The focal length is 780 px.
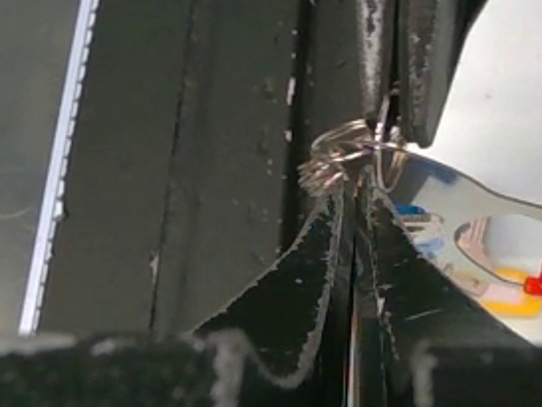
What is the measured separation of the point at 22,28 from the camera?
45.0cm

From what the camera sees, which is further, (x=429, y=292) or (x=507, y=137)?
(x=507, y=137)

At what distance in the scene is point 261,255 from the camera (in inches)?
14.59

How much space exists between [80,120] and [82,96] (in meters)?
0.01

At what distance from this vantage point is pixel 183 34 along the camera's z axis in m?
0.42

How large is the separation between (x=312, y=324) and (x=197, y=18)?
1.166 ft

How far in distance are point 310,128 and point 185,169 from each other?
6.5cm

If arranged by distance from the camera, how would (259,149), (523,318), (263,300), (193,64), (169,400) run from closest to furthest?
(169,400), (263,300), (523,318), (259,149), (193,64)

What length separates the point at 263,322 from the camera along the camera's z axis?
3.39 inches

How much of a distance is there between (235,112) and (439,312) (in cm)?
31.7

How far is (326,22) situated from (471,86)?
8.6 centimetres

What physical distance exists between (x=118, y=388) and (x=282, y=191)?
34.2 centimetres

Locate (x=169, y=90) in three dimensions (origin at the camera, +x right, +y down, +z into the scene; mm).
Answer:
(-52, -60, 410)

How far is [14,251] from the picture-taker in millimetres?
409

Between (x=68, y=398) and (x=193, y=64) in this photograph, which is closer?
(x=68, y=398)

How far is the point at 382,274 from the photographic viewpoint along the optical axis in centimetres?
9.9

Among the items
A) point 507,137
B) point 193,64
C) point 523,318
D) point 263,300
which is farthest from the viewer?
point 193,64

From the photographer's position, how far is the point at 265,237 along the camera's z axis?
14.67 inches

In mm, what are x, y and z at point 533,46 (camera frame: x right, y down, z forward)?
(130, -78, 369)

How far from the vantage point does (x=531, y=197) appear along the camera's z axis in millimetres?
350

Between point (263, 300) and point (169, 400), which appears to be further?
point (263, 300)

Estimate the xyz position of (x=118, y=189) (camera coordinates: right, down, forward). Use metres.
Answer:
(-0.075, -0.008, 0.401)

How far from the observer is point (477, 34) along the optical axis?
0.38m
